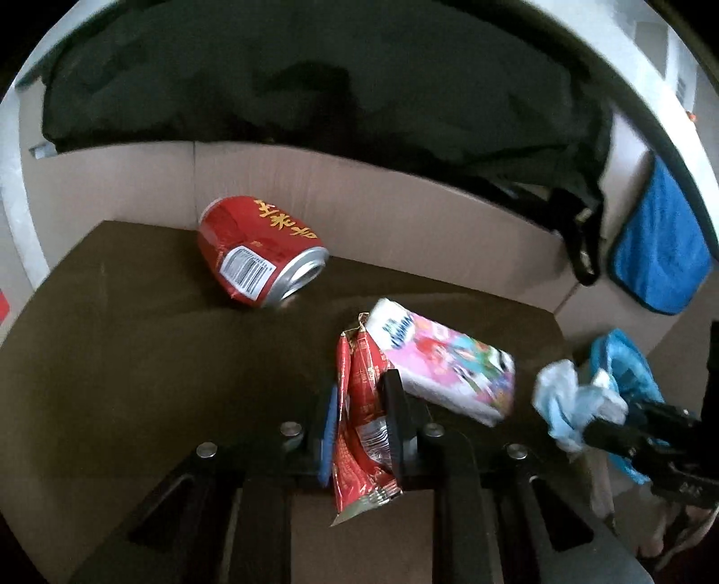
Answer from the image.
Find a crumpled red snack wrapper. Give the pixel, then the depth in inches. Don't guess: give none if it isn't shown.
(364, 431), 4 inches
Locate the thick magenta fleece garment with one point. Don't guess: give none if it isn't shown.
none
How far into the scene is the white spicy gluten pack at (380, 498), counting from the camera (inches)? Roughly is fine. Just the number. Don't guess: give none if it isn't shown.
none
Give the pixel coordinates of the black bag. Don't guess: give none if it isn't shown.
(315, 81)
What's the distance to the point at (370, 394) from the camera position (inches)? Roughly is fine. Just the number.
4
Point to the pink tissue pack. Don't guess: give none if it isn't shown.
(450, 373)
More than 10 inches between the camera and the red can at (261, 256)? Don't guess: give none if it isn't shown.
No.
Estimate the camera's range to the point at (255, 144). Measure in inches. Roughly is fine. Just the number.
8
